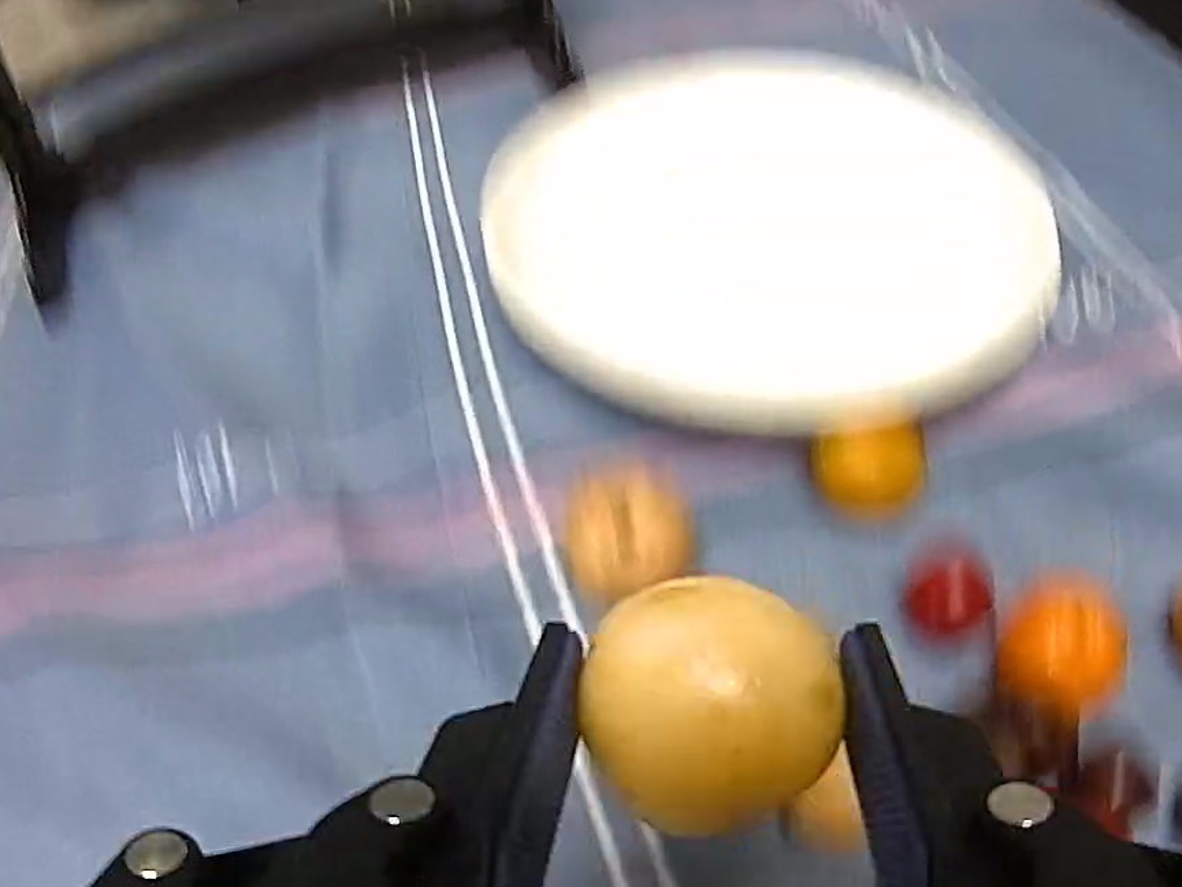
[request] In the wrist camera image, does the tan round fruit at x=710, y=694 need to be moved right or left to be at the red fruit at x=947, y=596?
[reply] right
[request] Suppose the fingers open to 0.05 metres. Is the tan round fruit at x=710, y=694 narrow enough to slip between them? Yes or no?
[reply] Yes.
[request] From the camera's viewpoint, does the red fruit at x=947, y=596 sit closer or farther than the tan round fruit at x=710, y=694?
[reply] farther
